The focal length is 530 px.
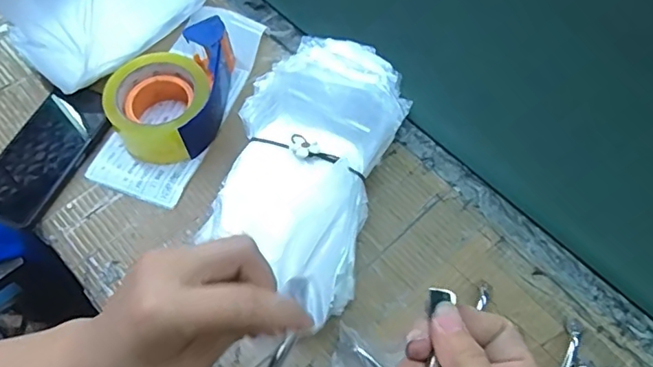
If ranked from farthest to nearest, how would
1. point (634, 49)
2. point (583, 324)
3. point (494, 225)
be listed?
point (634, 49) > point (494, 225) > point (583, 324)

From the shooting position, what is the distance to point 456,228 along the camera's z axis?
52.3cm

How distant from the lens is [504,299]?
48.7 cm

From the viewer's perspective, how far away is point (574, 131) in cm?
70.0

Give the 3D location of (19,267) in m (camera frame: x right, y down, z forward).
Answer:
(-0.449, 0.123, 0.782)

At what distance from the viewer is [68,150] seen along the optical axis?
547 mm

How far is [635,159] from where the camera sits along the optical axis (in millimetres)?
674

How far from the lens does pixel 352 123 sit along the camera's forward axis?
19.19 inches

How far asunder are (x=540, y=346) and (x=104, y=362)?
0.365 m

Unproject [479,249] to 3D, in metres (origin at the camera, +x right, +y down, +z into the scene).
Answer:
(0.147, 0.063, 0.512)

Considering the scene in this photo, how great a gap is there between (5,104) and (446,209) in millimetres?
493

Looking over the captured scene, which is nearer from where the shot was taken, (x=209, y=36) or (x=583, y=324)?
(x=583, y=324)

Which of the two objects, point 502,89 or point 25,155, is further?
point 502,89

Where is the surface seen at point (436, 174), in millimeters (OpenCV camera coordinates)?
(113, -9, 550)

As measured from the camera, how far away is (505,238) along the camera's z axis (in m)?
0.517

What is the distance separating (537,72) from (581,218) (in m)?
0.203

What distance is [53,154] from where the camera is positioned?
1.791ft

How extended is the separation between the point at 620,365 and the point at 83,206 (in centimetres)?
51.5

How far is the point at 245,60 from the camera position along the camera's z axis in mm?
613

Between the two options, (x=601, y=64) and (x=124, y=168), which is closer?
(x=124, y=168)

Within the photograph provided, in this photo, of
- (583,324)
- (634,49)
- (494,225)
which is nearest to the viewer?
(583,324)

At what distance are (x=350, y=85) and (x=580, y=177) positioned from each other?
1.241 feet

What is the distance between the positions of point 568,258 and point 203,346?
1.230 ft
